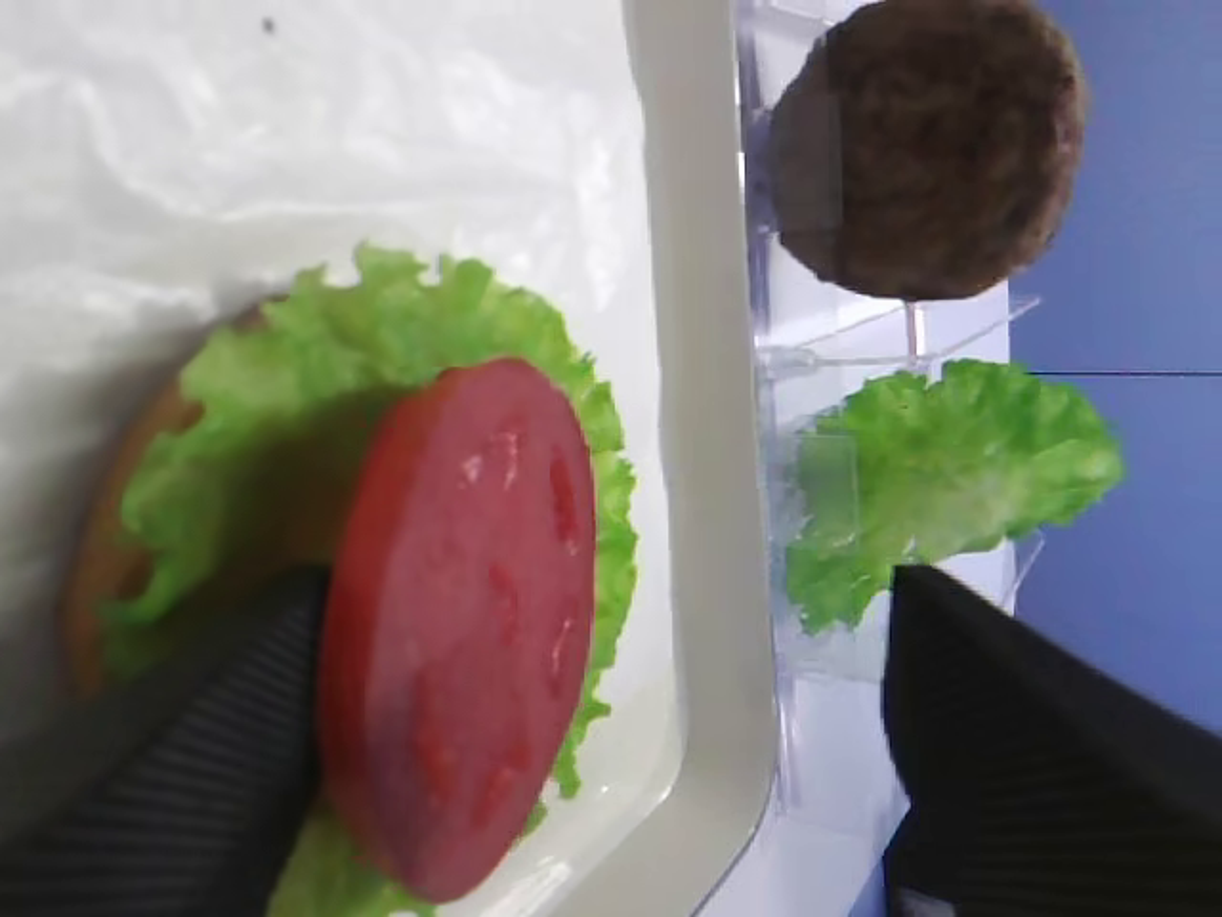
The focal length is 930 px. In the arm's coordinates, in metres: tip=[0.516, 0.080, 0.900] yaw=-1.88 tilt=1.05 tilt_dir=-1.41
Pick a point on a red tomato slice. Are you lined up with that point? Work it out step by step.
Red tomato slice: at (459, 631)
Going straight down, the gripper lands at: (493, 615)
Gap right in the picture ≈ -0.009 m
Gap up in the picture ≈ -0.001 m
Picture right, in the arm's axes = (cos(yaw), sin(yaw)) = (cos(-1.88), sin(-1.88)) = (-0.304, -0.953)
Picture up, in the arm's axes = (-sin(yaw), cos(yaw)) = (0.953, -0.304)
Move = gap right × picture right + gap up × picture up = -0.009 × (-0.304, -0.953) + (-0.001) × (0.953, -0.304) = (0.002, 0.009) m
Target = tip + move = (0.516, 0.080) + (0.002, 0.009) = (0.518, 0.089) m
Length of the move = √(0.002² + 0.009²) = 0.009 m
Lined up (within 0.02 m)? 0.009 < 0.02, so yes
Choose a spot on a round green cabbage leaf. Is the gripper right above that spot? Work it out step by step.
Round green cabbage leaf: at (249, 383)
Going straight down, the gripper lands at: (493, 615)
Gap right in the picture ≈ -0.022 m
Gap up in the picture ≈ 0.032 m
Picture right, in the arm's axes = (cos(yaw), sin(yaw)) = (cos(-1.88), sin(-1.88)) = (-0.304, -0.953)
Picture up, in the arm's axes = (-sin(yaw), cos(yaw)) = (0.953, -0.304)
Move = gap right × picture right + gap up × picture up = -0.022 × (-0.304, -0.953) + 0.032 × (0.953, -0.304) = (0.037, 0.011) m
Target = tip + move = (0.516, 0.080) + (0.037, 0.011) = (0.553, 0.091) m
Length of the move = √(0.037² + 0.011²) = 0.039 m
Lined up (within 0.02 m)? 0.039 ≥ 0.02, so no
